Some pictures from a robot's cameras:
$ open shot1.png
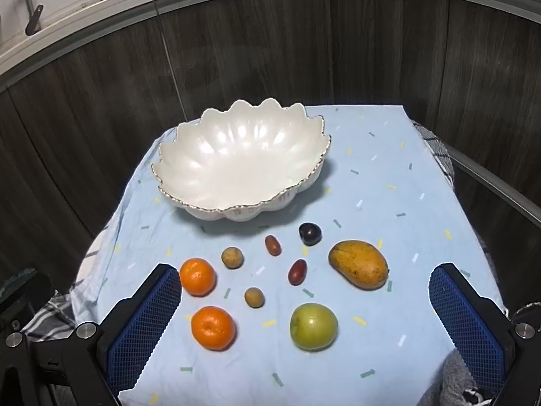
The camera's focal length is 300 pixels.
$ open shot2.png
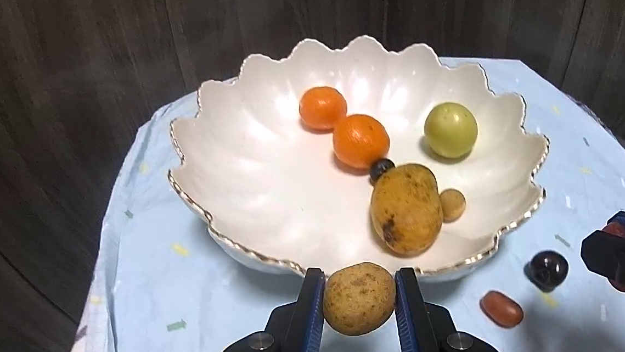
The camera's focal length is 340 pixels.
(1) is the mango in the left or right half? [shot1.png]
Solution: right
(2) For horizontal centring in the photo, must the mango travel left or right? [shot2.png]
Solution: left
